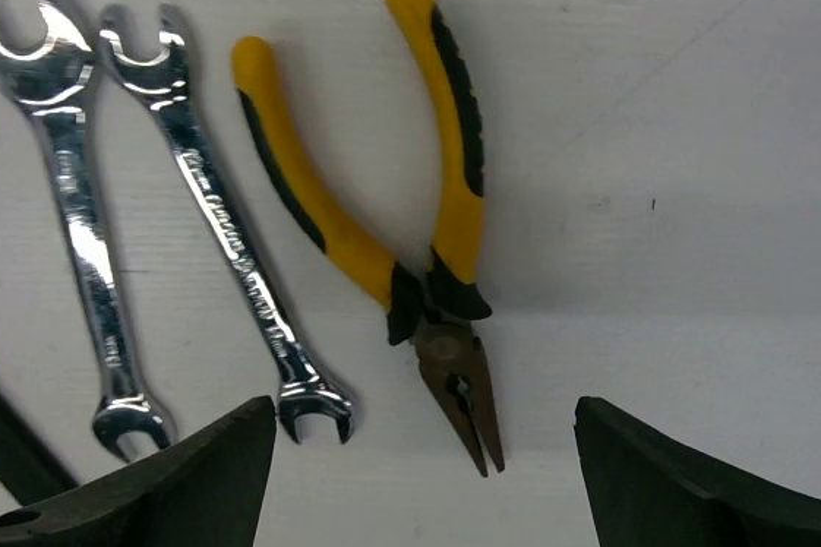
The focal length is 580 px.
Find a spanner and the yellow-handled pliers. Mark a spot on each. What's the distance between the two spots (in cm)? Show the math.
Spanner: pixel (47, 76), depth ≈ 15.8 cm
Yellow-handled pliers: pixel (430, 316), depth ≈ 18.1 cm
Difference across the image ≈ 12.6 cm
Depth difference = 18.1 - 15.8 = 2.3 cm
Total distance = sqrt(difference across the image^2 + depth difference^2) = sqrt(12.6^2 + 2.3^2) = 12.8 cm
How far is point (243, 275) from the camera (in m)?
0.184
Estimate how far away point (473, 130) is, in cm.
15.4
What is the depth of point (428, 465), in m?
0.220
